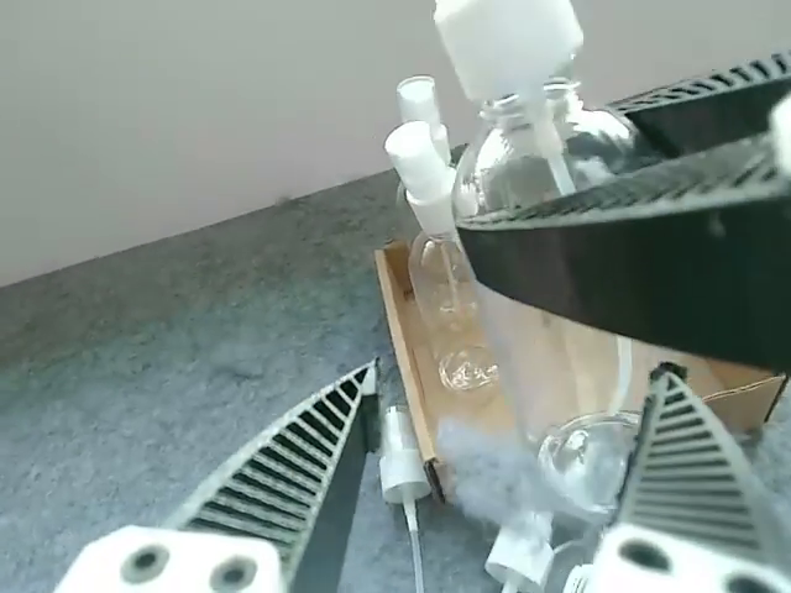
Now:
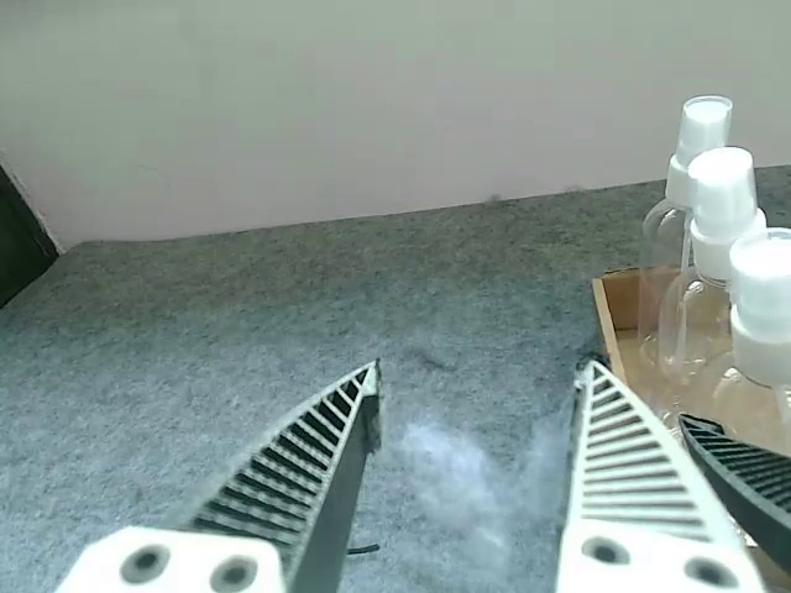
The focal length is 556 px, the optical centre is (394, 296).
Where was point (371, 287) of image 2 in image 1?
[171, 312]
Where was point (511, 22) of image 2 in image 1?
[250, 27]
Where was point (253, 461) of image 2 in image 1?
on the gripper
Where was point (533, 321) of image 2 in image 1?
[331, 312]
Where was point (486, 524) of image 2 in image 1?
hidden
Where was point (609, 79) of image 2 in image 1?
[358, 71]
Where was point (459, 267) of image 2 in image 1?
[257, 273]
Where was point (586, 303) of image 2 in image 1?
[375, 281]
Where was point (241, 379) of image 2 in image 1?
[39, 445]
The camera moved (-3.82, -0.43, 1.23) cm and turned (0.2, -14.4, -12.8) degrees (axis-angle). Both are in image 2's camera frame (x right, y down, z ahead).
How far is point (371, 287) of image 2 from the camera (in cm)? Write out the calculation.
In image 1: (171, 312)
Lens distortion: small
Without the rotation = (171, 312) rotated by (-0.2, 14.4, 12.8) degrees = (322, 281)
Disparity in x = 322 − 371 = -49 px
Pixels from centre = 322 − 394 = -72 px
Depth = (focal length × move right − pixels from centre × move ahead) / disparity = (556 × (-3.82) − (-72) × 1.23) / (-49) = (-2123.92 − (-88.56)) / (-49) = -2035.36 / (-49) = 41.5 cm
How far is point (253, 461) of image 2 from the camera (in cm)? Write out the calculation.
In image 1: it moves with the camera, so can't triangulate
Depth by eye ≈ 9.9 cm
